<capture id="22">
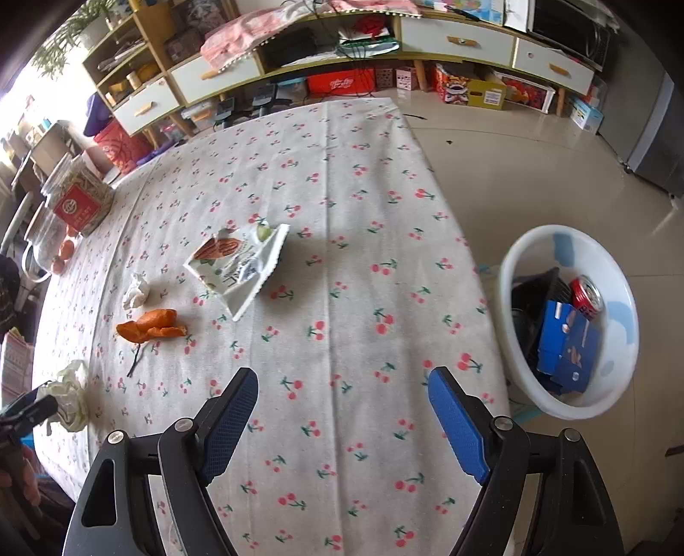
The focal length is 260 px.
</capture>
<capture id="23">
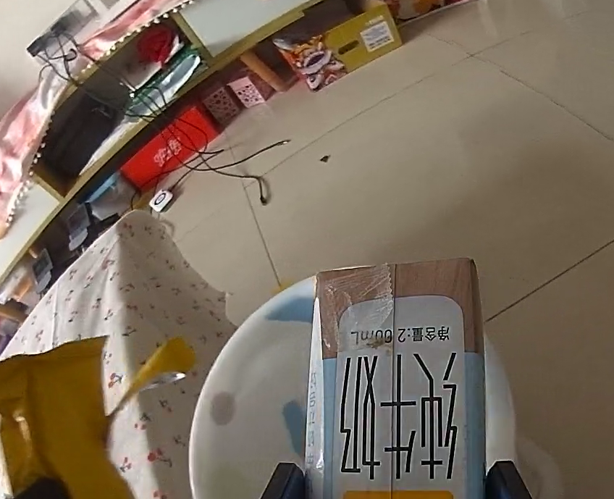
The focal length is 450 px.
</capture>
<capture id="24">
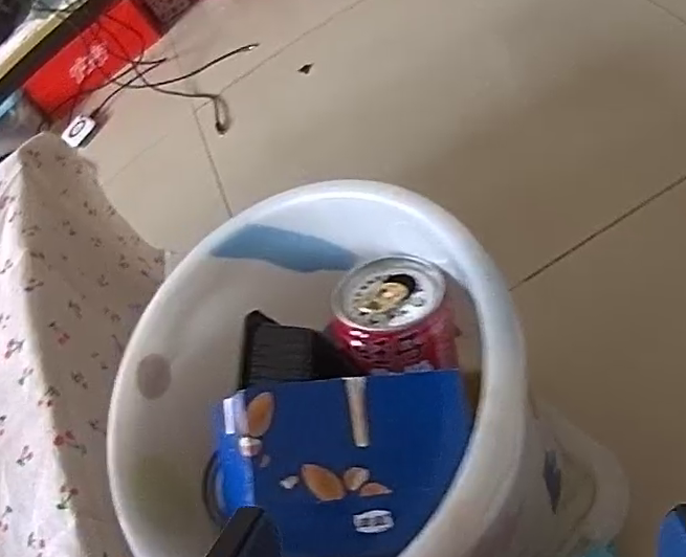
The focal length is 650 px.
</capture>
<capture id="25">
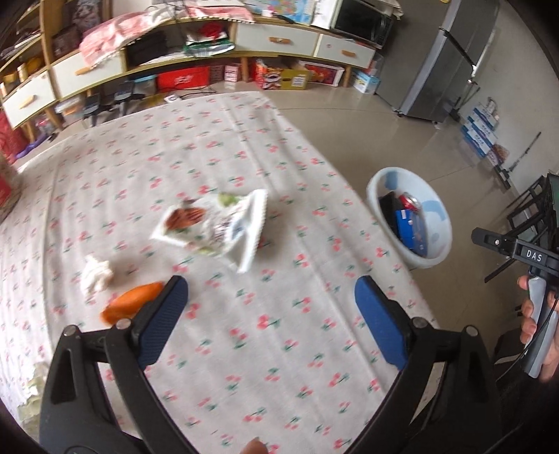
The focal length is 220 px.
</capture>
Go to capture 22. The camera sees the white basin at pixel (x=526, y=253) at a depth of 8.2 inches.
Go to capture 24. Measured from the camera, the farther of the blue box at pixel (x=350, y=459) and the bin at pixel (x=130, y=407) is the bin.
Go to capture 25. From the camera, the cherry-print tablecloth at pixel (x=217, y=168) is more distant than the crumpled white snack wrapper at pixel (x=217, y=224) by 1.7 inches.
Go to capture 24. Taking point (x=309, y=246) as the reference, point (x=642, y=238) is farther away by 8.9 inches.
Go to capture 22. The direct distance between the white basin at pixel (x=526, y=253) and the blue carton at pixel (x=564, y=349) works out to 3.8 inches.
